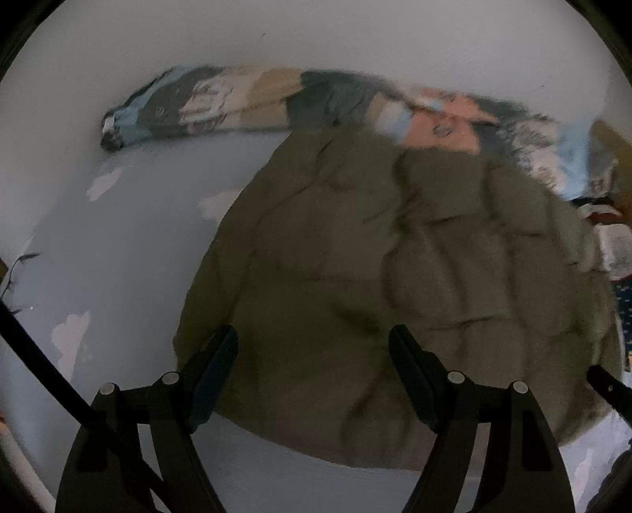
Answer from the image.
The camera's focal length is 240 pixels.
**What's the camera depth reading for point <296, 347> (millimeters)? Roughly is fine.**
~129 mm

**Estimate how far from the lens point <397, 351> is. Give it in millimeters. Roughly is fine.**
~99 mm

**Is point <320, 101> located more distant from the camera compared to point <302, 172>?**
yep

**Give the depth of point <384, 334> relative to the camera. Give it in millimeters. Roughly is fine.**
~130 mm

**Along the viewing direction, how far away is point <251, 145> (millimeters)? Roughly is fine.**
~448 mm

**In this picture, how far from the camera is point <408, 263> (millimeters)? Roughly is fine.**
~149 mm

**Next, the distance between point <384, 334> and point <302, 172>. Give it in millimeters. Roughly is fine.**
~152 mm

